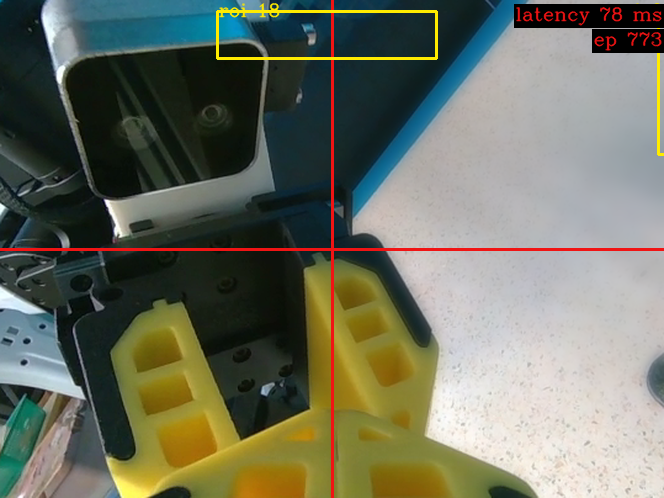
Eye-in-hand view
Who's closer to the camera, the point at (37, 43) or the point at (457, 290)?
The point at (37, 43).
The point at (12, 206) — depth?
20.9 centimetres.
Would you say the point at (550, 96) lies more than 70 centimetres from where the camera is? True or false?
False.
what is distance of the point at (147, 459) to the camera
9.7 centimetres.
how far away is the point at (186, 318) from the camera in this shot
11.9 centimetres.
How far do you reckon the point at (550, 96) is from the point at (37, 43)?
48.4 centimetres.
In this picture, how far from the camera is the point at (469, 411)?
39.8 centimetres.
